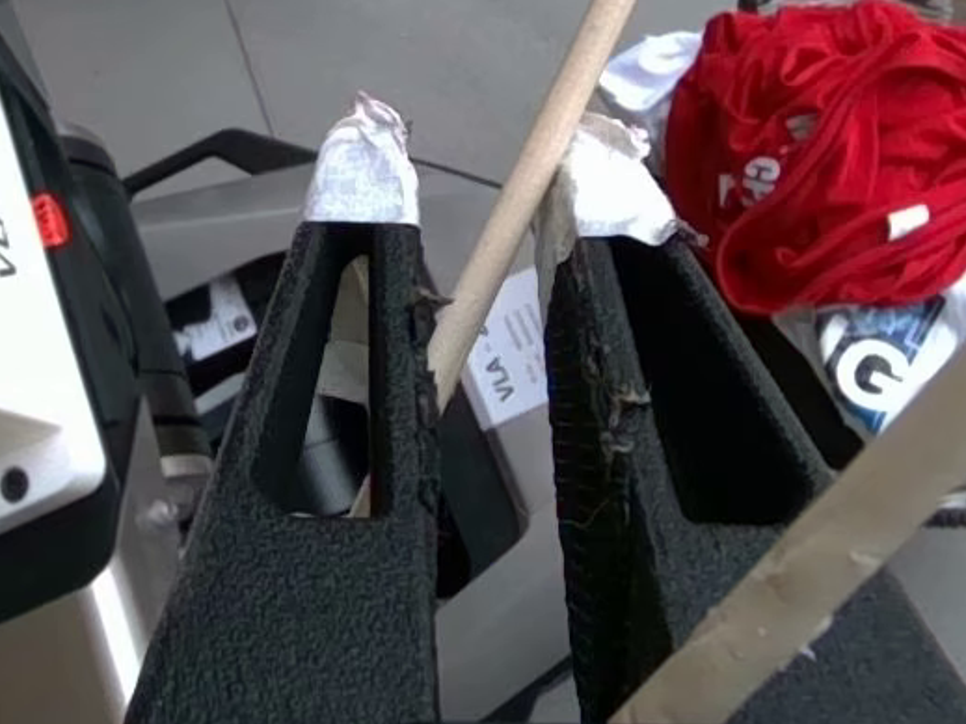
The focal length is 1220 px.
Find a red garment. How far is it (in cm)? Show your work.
Location: (862, 118)
Edge pixels: (850, 6), (874, 304)
Apparent size = sqrt((874 - 850)^2 + (304 - 6)^2) = 299 px
Real size ≈ 19.9 cm
Distance from the camera = focal length * real size / apparent size = 1220 * 19.9 / 299 = 81.2 cm
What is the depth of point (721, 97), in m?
0.821
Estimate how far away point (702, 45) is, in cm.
88.9
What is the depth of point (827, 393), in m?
0.828
